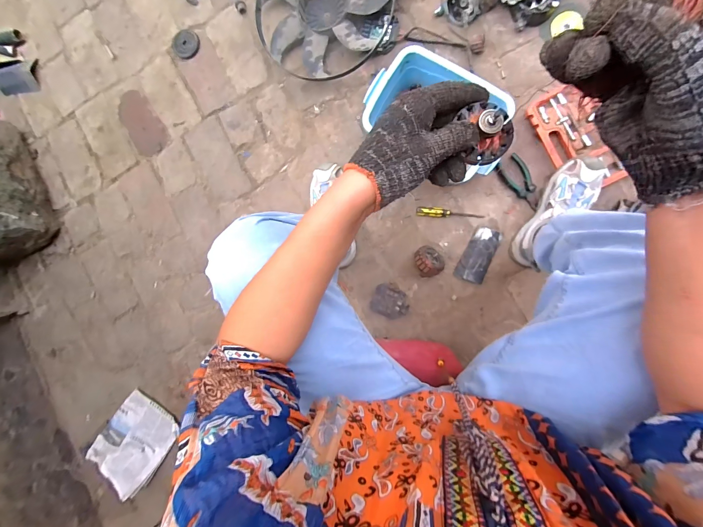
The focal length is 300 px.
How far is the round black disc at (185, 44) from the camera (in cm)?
86.1
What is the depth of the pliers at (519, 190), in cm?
73.9
